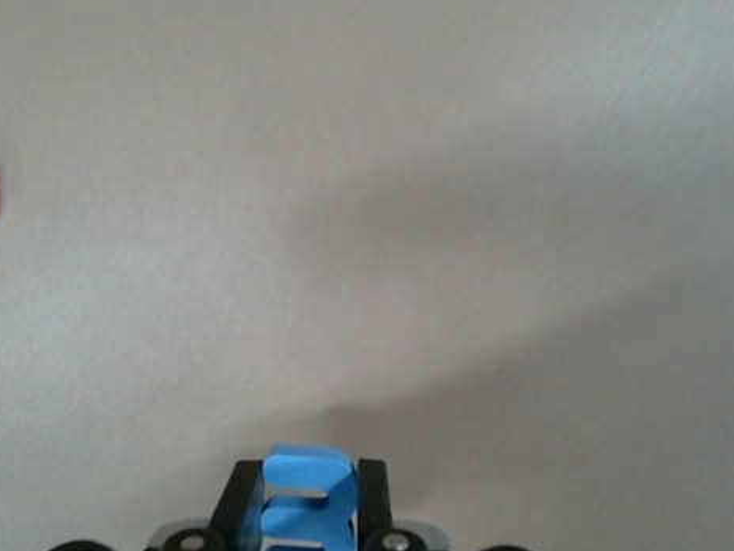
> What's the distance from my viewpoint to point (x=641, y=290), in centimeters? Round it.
20
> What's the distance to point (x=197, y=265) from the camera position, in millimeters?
192
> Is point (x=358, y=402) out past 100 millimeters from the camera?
Yes.
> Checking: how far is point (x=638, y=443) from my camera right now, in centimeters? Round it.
20
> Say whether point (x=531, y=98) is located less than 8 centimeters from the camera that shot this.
No.
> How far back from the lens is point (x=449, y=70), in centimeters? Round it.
19
